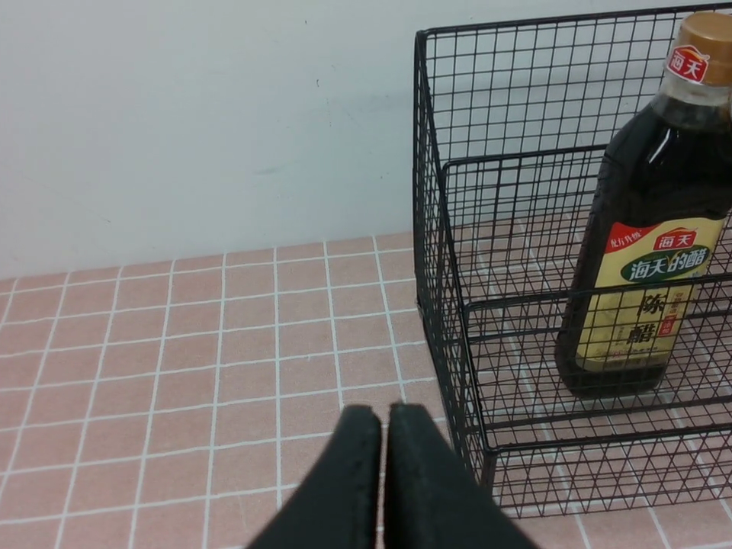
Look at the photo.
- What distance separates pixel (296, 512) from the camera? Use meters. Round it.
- Roughly 0.08 meters.
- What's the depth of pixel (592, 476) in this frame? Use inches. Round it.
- Its depth is about 18 inches.
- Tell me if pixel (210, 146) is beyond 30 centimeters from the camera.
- yes
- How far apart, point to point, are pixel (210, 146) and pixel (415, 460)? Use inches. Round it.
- roughly 21 inches
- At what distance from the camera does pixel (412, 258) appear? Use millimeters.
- 643 millimeters, roughly.
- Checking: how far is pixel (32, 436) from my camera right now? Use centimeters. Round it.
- 51 centimeters from the camera.
